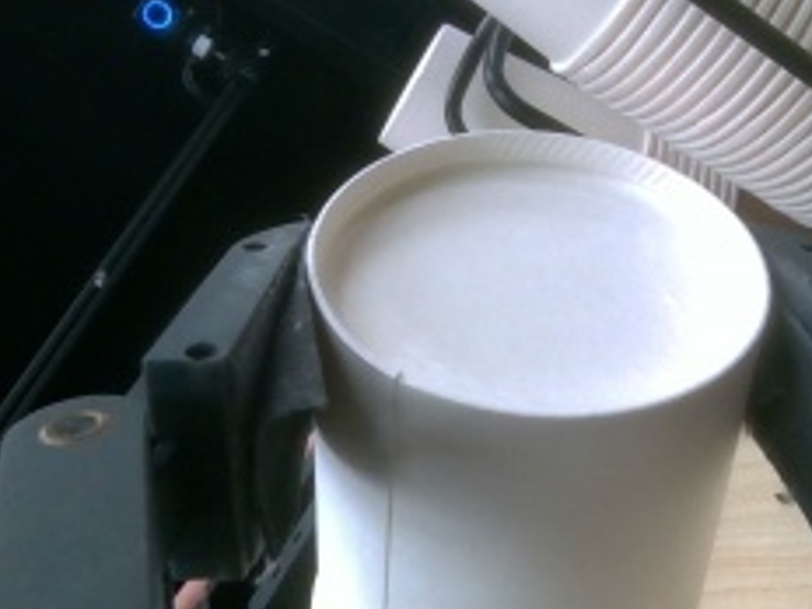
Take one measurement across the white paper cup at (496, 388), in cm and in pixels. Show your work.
Actual span ≈ 4.4 cm
Opposite edges: (330, 388), (747, 388)
Apparent span = 747 − 330 = 417 px
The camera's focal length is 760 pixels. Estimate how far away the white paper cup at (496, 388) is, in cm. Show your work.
Depth = focal length × actual span ÷ apparent span = 760 × 4.4 ÷ 417 = 8.0 cm
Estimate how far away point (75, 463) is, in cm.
6.1
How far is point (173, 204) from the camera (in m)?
1.400
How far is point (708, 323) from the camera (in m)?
0.083
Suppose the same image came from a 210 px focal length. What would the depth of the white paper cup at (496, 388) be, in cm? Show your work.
Depth = focal length × actual span ÷ apparent span = 210 × 4.4 ÷ 417 = 2.2 cm
